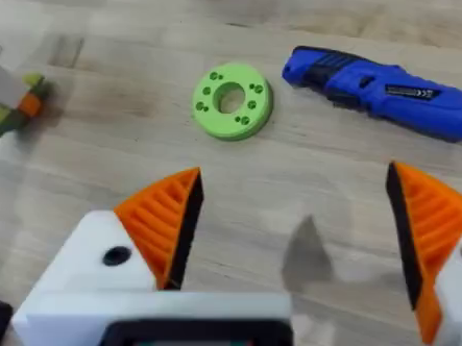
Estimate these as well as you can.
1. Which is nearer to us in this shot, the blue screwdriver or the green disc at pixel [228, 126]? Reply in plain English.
the blue screwdriver
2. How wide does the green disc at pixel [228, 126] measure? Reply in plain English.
Something like 3.4 inches.
